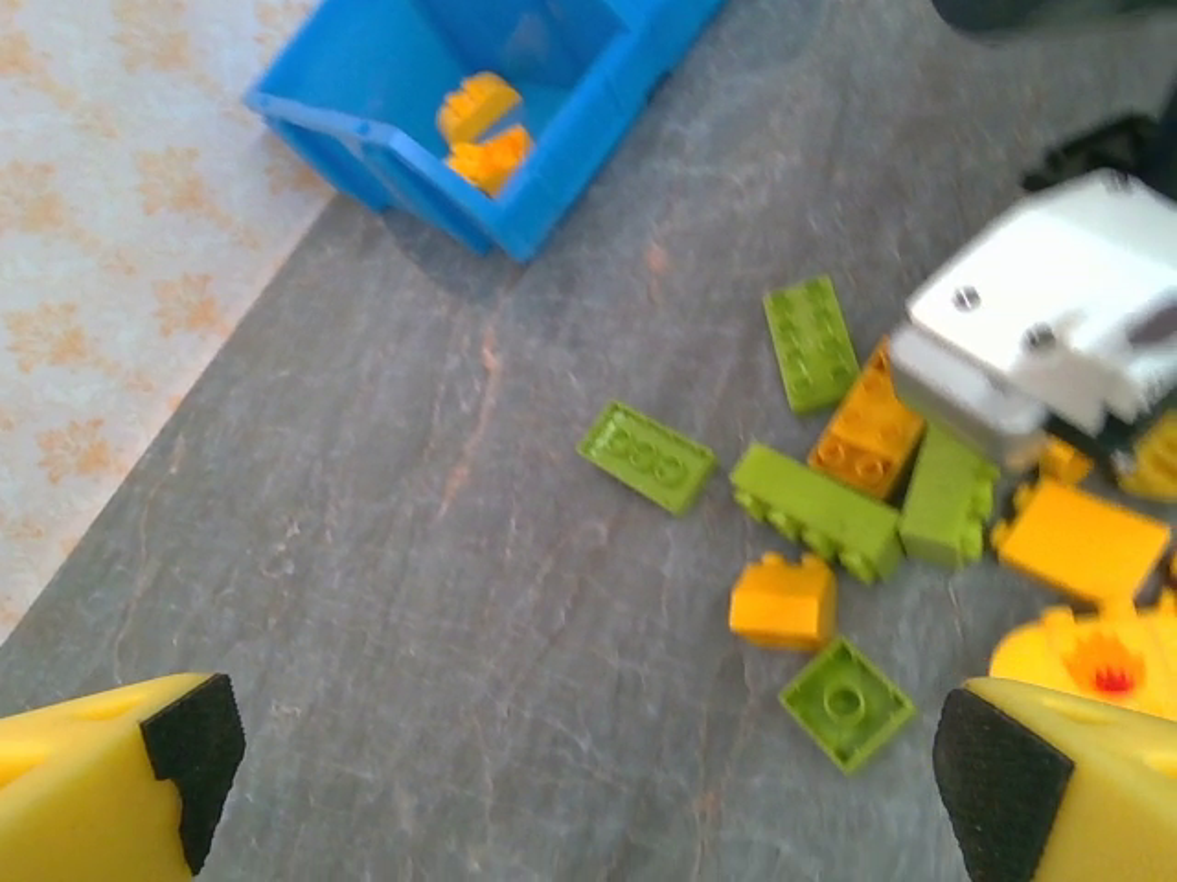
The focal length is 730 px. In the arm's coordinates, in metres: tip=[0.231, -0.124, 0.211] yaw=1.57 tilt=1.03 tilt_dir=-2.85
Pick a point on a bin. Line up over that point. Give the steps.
Bin: pixel (396, 157)
Where the gripper would land: (850, 794)
Gap right in the image ≈ -0.159 m
Gap up in the image ≈ 0.305 m
Image right, in the arm's axes = (cos(yaw), sin(yaw)) = (cos(1.57), sin(1.57)) = (0.001, 1.000)
Image up, in the arm's axes = (-sin(yaw), cos(yaw)) = (-1.000, 0.001)
Move = gap right × image right + gap up × image up = -0.159 × (0.001, 1.000) + 0.305 × (-1.000, 0.001) = (-0.305, -0.159) m
New position = tip + move = (0.231, -0.124) + (-0.305, -0.159) = (-0.074, -0.283) m
Distance to move = √((-0.305)² + (-0.159)²) = 0.344 m
Already lined up (within 0.02 m)? 0.344 ≥ 0.02, so no
